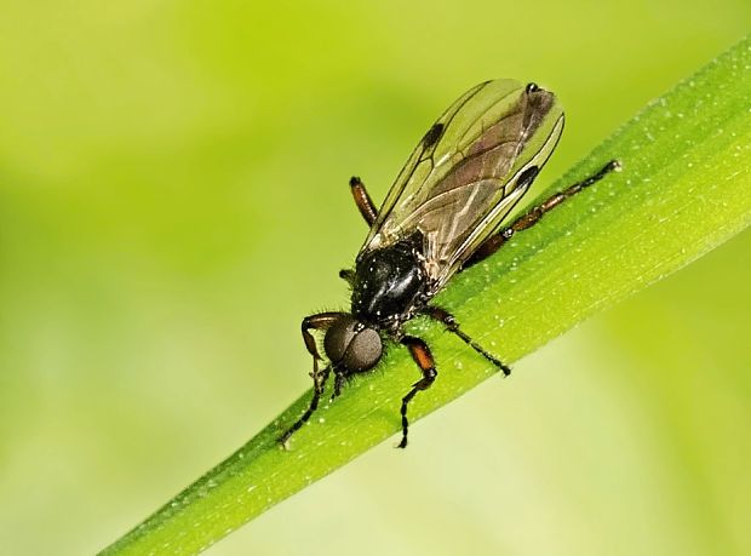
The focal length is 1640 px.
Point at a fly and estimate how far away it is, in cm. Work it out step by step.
Pixel: (440, 231)
Endpoints: (284, 442), (538, 90)
Apparent size = sqrt((538 - 284)^2 + (442 - 90)^2) = 434 px
True size ≈ 1.0 cm
Depth = focal length * true size / apparent size = 1640 * 1.0 / 434 = 3.8 cm
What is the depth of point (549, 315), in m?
0.03
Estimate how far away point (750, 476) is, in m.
0.04
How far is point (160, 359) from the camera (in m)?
0.04
